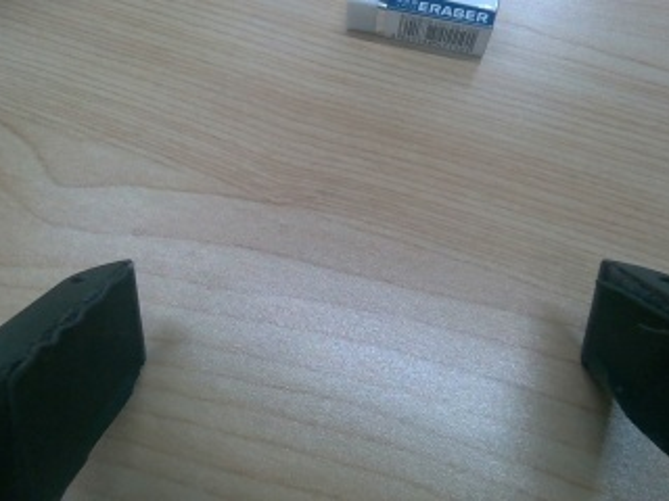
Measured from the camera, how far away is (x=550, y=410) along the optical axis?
0.093 meters

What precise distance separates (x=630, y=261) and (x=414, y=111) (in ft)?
0.215

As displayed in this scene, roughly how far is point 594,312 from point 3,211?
134 millimetres

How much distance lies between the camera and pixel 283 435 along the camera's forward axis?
0.292 feet

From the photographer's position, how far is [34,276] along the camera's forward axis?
103 mm

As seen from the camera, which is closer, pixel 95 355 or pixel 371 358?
pixel 95 355

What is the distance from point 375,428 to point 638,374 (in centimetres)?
4.6

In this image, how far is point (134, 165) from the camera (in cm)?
11.7

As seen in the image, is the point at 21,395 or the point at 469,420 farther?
the point at 469,420

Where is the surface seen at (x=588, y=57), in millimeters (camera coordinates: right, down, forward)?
(77, -58, 138)

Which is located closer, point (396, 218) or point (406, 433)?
point (406, 433)

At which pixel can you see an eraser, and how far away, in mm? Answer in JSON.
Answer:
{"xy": [423, 21], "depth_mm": 133}

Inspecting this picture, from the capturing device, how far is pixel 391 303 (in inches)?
4.02

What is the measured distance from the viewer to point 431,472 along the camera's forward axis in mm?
87

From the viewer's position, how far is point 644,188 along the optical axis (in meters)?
0.117

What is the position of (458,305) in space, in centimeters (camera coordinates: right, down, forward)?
(2.8, 1.2, 10.2)

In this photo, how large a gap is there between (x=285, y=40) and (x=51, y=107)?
0.071 metres

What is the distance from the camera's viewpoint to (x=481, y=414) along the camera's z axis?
0.301 ft
